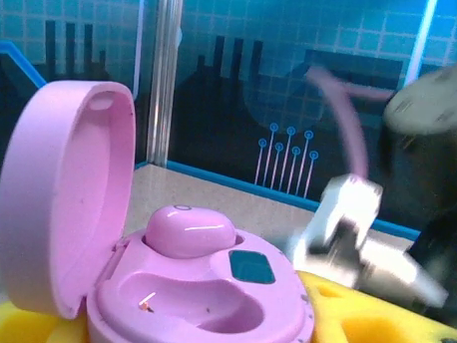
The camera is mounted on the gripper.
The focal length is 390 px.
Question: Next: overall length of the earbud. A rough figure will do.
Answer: 19 millimetres

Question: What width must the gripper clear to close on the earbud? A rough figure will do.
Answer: 11 millimetres

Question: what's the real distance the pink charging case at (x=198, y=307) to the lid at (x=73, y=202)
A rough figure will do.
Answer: 30 millimetres

